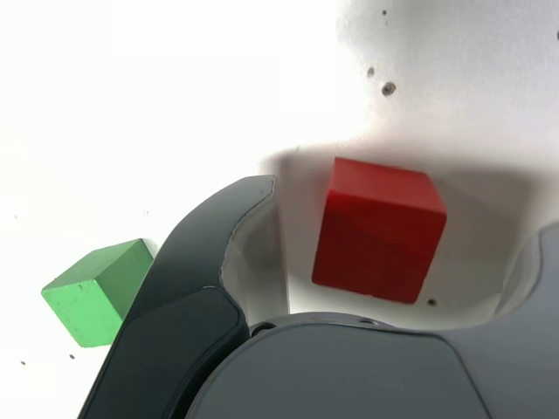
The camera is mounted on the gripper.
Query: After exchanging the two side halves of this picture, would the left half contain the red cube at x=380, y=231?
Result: yes
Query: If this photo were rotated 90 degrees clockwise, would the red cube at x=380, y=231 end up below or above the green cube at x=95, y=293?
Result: below
